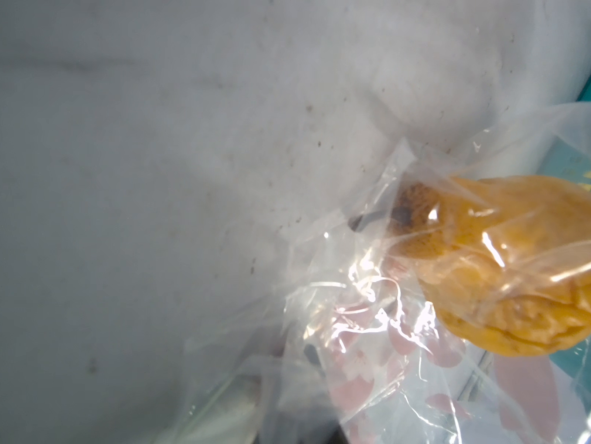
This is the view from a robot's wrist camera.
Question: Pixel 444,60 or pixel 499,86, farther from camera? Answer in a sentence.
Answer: Pixel 499,86, it's more distant.

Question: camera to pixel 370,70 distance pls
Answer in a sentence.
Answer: Its depth is about 6.7cm.

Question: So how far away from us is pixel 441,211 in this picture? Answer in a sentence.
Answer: That's 8.2cm.

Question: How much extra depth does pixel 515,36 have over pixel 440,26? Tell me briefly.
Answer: 2.8cm, approximately.

